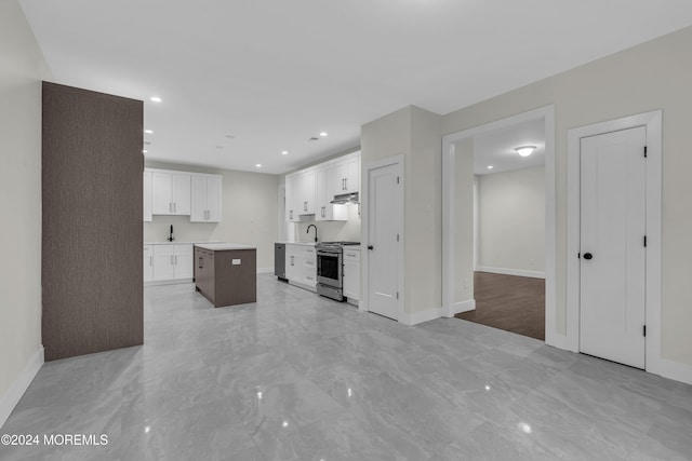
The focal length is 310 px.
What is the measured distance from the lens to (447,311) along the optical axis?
13.6 feet

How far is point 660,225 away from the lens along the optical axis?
2.48 m

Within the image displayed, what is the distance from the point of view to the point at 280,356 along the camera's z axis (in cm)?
283

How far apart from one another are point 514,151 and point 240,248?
18.1ft

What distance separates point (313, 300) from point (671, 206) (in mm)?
4316

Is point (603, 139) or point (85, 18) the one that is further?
point (603, 139)

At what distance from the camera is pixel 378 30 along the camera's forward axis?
246 centimetres

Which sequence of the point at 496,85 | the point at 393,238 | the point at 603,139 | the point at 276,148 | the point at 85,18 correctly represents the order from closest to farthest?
the point at 85,18, the point at 603,139, the point at 496,85, the point at 393,238, the point at 276,148

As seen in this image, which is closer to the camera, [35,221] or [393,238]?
[35,221]

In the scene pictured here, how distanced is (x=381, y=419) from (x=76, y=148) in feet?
11.2

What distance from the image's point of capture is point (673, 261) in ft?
7.98

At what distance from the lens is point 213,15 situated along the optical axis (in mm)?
2285

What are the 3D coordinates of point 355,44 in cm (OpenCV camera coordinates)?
(8, -159, 264)

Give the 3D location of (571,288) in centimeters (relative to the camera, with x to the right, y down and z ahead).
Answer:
(217, 56, 297)

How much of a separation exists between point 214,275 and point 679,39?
5526 mm

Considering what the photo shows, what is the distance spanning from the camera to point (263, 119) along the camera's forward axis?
14.4ft

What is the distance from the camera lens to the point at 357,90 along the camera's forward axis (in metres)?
3.47

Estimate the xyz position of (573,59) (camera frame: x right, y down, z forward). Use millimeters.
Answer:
(2091, -1569, 2834)

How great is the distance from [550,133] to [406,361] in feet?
8.76

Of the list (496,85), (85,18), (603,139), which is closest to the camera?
(85,18)

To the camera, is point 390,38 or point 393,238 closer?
point 390,38

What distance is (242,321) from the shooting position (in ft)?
12.9

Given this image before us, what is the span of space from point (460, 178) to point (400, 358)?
281cm
